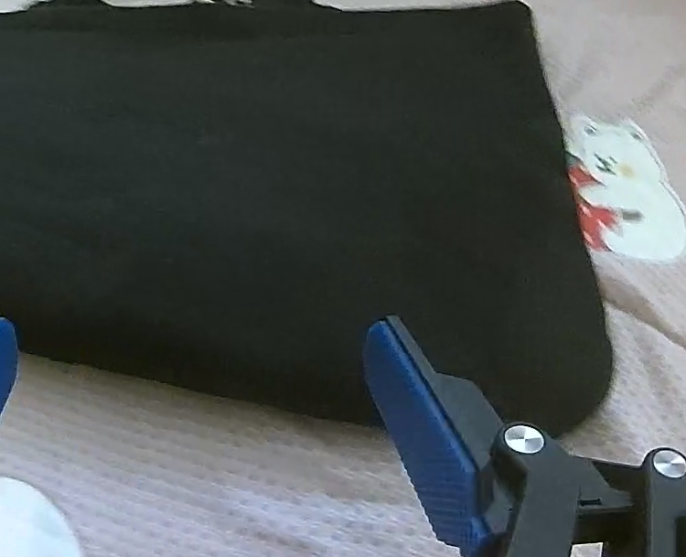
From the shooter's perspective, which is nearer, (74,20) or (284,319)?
(284,319)

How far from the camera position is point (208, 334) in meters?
0.169

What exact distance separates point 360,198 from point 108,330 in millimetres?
103

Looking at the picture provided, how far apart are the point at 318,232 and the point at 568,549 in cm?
14.8

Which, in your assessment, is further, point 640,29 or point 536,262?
point 640,29

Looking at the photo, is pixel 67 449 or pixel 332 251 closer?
pixel 67 449

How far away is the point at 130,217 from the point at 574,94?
23.2 cm

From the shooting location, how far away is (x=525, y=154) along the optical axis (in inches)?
8.93

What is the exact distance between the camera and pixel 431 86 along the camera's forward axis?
0.828 feet

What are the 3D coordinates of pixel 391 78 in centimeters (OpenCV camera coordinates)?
(2.6, -9.4, 25.8)

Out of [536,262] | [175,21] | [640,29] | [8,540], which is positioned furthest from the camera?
[640,29]

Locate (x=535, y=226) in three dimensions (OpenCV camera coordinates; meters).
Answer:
(0.072, -0.016, 0.201)

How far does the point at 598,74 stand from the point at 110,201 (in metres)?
0.268

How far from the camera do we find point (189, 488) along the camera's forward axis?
156 millimetres

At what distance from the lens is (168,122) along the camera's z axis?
23.6 centimetres

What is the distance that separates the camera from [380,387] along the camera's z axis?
0.116 m

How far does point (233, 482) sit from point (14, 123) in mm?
194

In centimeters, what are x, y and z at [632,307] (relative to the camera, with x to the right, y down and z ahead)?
(11.4, 1.6, 19.8)

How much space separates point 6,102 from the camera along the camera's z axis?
234 mm

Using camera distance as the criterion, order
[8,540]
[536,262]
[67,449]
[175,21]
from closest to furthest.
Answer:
[8,540]
[67,449]
[536,262]
[175,21]

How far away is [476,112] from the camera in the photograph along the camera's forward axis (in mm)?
241

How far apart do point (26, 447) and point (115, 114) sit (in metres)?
0.158

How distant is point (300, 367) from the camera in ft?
0.549
